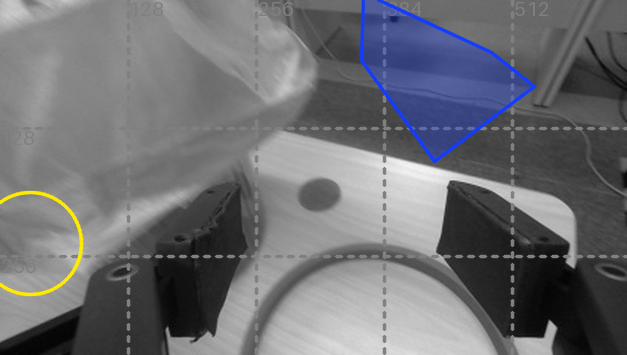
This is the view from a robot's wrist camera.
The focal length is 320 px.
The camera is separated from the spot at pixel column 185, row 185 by 7.4 inches.
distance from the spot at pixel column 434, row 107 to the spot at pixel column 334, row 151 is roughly 46.8 inches
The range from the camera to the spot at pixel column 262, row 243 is 13.3 inches.
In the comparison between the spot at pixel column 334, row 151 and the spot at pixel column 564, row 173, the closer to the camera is the spot at pixel column 334, row 151.
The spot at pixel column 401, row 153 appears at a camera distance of 50.6 inches.
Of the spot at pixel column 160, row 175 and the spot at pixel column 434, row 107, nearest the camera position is the spot at pixel column 160, row 175.
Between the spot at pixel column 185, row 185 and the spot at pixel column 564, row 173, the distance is 52.8 inches.
